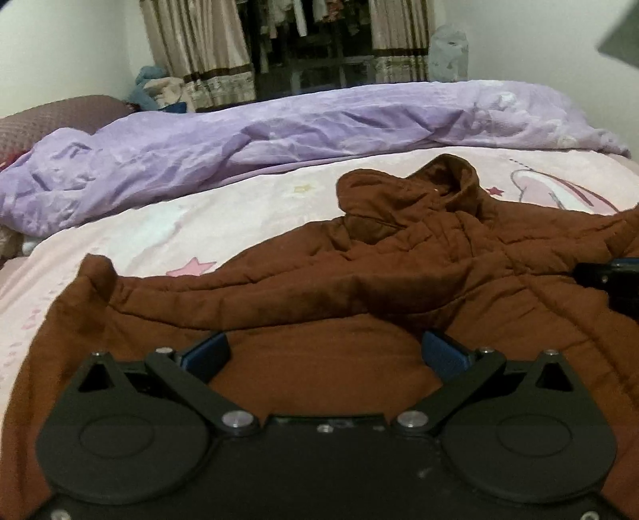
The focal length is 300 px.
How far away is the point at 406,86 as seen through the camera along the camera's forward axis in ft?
2.154

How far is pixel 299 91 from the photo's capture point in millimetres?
3015

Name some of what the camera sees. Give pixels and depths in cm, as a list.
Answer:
- pink bed (132, 236): 36.5 cm
- purple quilt (280, 132): 50.2 cm

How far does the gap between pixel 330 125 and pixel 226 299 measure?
440 millimetres

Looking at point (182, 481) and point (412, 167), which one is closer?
point (182, 481)

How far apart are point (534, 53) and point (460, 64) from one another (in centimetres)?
82.8

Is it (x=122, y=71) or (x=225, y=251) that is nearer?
(x=225, y=251)

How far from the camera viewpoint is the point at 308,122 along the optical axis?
505 millimetres

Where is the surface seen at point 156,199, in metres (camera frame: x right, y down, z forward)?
(-0.303, -0.110, 0.467)

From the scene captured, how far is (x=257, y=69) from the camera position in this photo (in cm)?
266.1

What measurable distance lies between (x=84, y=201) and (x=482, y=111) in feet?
2.730

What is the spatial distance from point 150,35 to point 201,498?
9.840 ft

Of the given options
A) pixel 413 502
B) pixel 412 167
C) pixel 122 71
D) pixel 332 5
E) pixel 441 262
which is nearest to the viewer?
pixel 413 502

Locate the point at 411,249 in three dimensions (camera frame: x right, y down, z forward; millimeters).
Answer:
(57, -7, 190)

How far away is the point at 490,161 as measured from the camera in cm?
41.4

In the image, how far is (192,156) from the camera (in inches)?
19.07

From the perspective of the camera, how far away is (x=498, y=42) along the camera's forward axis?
1.329 meters

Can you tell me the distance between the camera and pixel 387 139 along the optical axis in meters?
0.492
